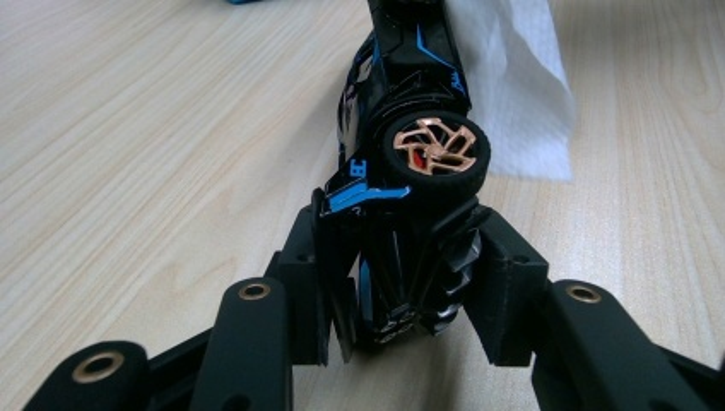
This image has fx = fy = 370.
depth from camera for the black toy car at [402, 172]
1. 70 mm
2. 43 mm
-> 1
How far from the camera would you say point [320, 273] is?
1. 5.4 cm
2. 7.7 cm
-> 2
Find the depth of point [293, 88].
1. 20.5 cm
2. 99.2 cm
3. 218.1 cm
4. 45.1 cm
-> 1
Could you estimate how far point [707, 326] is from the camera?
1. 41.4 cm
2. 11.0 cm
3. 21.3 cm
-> 2
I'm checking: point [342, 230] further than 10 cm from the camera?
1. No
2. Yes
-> 1
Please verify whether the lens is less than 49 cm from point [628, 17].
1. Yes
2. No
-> 1
